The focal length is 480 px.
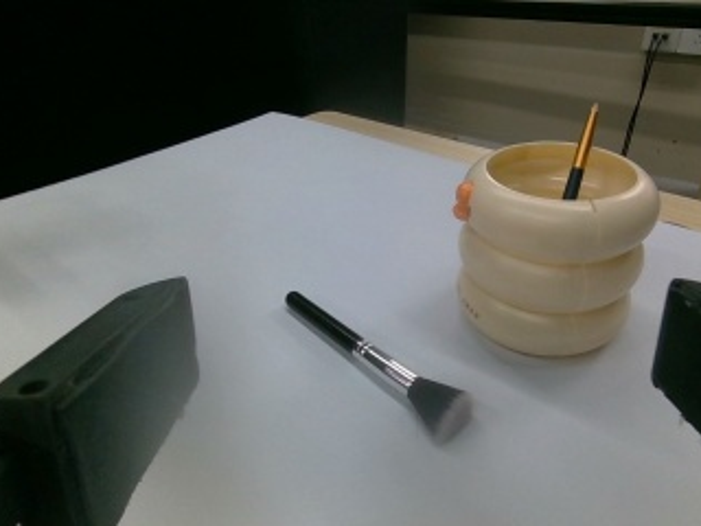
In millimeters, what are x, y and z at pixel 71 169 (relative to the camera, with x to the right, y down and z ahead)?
(-492, -165, 868)

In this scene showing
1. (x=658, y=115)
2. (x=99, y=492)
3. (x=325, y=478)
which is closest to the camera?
(x=99, y=492)

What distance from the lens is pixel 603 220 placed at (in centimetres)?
21.5

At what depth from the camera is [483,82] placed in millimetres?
1596

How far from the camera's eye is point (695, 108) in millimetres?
1205

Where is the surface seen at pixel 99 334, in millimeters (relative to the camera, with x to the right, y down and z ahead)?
(-37, 10, 72)

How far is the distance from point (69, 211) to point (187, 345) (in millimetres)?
479

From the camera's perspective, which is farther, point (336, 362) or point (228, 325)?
point (228, 325)

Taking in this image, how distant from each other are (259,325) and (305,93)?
39.86 inches

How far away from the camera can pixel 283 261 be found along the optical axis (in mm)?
378

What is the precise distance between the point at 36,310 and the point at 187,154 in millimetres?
296

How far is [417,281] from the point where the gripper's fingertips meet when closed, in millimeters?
231

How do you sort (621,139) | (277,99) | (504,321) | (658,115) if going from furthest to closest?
(621,139)
(658,115)
(277,99)
(504,321)

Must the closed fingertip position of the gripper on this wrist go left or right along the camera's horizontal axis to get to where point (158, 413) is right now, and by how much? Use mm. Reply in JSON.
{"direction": "left", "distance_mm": 47}

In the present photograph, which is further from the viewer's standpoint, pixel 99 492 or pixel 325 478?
pixel 325 478

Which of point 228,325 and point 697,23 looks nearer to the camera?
point 228,325

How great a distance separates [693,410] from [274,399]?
22.1 cm

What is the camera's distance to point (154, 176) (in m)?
0.549

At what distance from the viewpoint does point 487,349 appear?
0.279 metres

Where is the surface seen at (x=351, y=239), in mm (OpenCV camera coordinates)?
(2, -19, 396)

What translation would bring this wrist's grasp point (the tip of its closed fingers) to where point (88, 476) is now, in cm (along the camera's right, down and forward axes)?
(-4.9, 2.1, -4.9)

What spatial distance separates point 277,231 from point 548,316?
24.6cm

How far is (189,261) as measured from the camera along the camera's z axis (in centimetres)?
39.1

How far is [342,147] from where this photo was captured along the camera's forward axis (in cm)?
56.8

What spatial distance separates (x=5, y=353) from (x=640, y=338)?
0.398 meters

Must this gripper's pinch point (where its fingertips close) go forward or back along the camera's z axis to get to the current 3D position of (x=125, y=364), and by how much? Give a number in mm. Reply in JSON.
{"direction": "back", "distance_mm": 41}

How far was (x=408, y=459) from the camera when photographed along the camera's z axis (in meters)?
0.226
